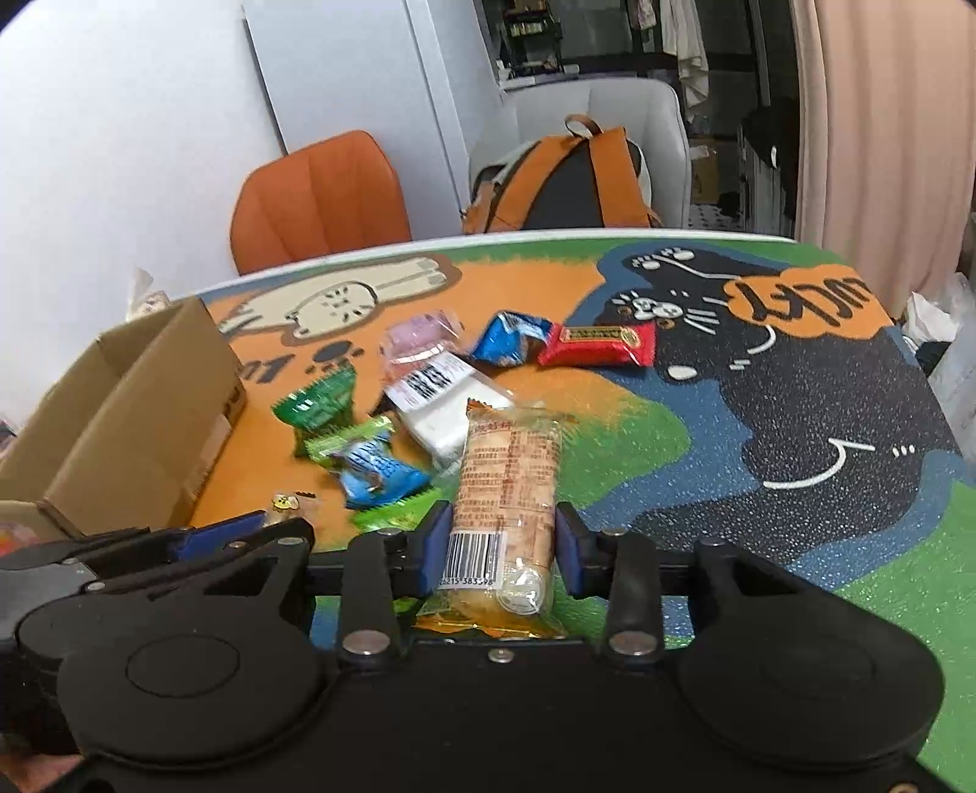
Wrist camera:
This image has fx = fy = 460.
Planning a pinch grasp on the red packet at (x=604, y=345): how wide is it? (Unit: metres)
0.025 m.
How wide is the blue packet at (x=510, y=337) from the gripper's point of view? (Unit: metres)
0.037 m.
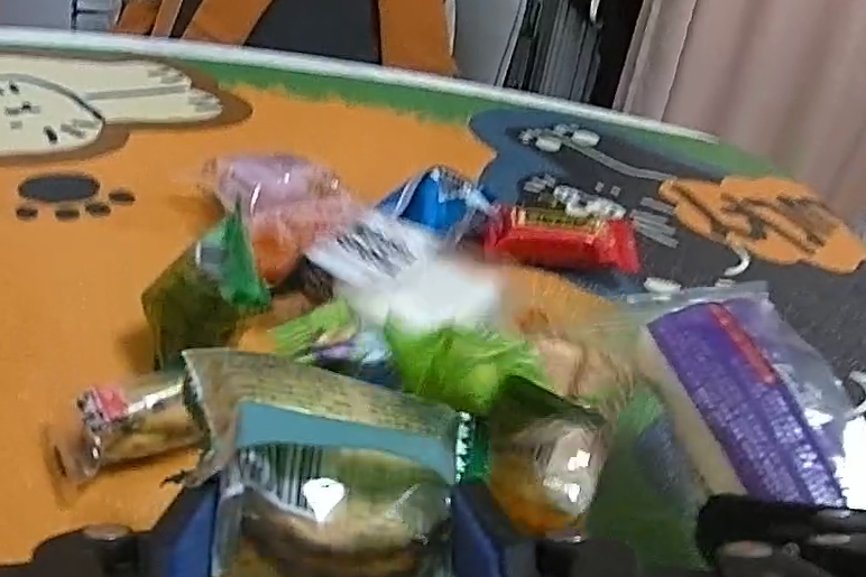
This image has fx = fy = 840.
Planning a pinch grasp on the green packet at (x=213, y=287): how wide is it? (Unit: metres)
0.029 m.
